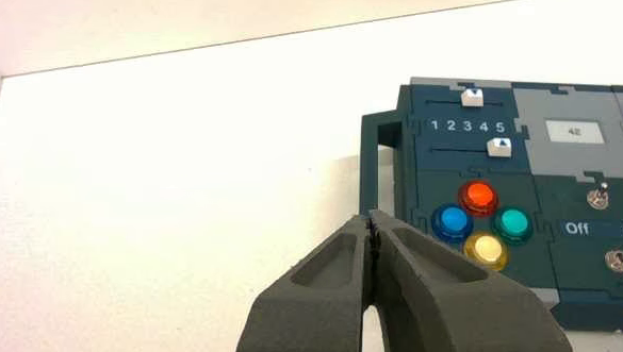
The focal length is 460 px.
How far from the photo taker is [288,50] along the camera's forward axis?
0.602 meters

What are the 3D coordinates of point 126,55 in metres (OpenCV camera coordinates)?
(-0.237, -0.156, 0.598)

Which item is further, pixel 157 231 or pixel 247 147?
pixel 247 147

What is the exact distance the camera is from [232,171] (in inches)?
19.75

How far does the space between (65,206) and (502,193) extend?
424mm

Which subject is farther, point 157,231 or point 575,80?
point 575,80

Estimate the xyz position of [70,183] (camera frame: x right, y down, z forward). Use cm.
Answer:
(-25.4, 0.7, 50.2)

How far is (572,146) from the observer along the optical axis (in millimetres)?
397

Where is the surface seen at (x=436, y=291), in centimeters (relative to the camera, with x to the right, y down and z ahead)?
(2.2, 2.1, 8.3)

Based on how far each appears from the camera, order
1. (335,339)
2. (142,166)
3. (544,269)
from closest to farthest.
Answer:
1. (335,339)
2. (544,269)
3. (142,166)

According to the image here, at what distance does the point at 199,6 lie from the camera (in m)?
0.561

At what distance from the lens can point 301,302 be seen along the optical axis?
82mm

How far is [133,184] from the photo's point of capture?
497 millimetres

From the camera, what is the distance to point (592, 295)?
0.328 meters

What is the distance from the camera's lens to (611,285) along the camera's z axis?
0.331 m

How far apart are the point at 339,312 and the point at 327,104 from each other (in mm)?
482

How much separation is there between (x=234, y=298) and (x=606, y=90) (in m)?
0.407

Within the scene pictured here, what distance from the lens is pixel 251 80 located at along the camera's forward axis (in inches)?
22.65

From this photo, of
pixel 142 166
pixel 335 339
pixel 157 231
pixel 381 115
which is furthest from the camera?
pixel 142 166

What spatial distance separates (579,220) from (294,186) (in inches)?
10.53

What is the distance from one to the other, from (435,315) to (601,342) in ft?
1.337

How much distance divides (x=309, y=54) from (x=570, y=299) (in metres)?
0.412
